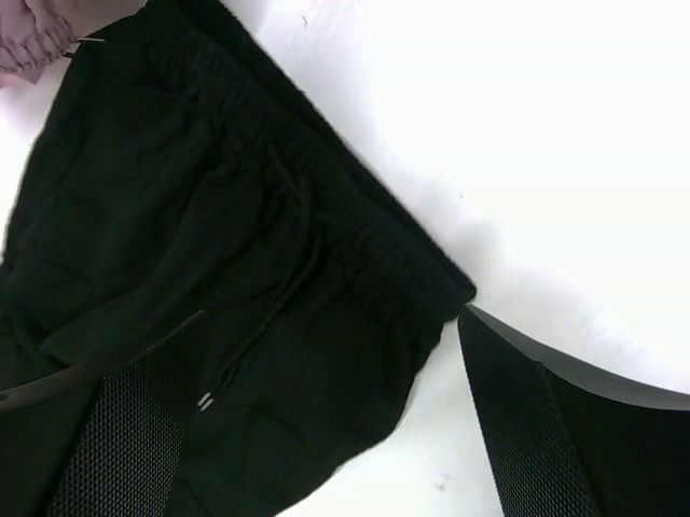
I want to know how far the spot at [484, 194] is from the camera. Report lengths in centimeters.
21.5

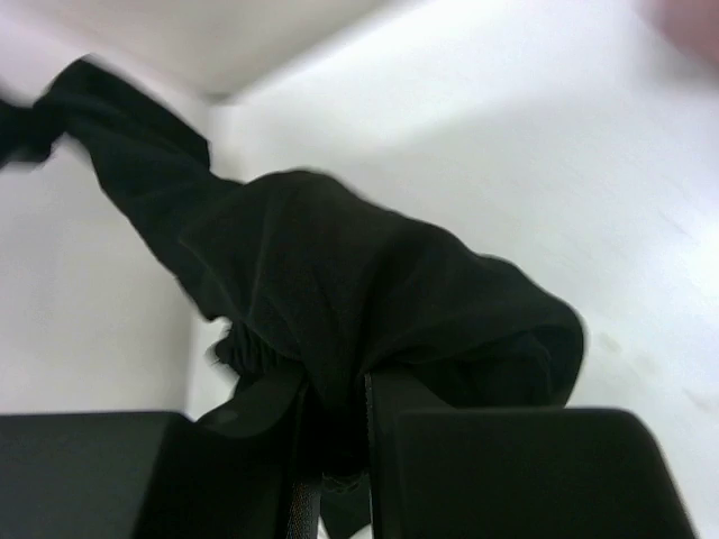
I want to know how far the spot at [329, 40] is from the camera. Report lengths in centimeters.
72.0

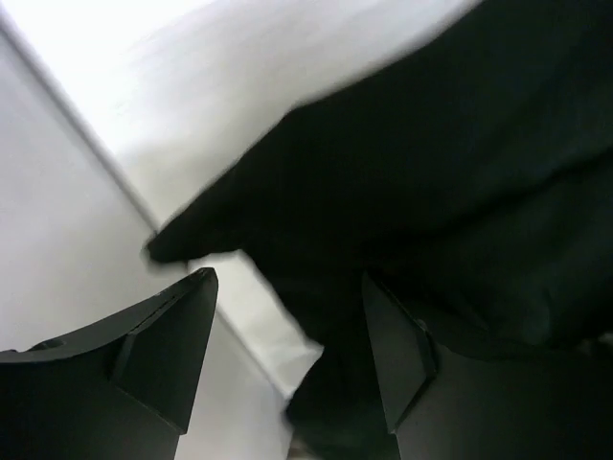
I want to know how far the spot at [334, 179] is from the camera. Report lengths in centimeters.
12.4

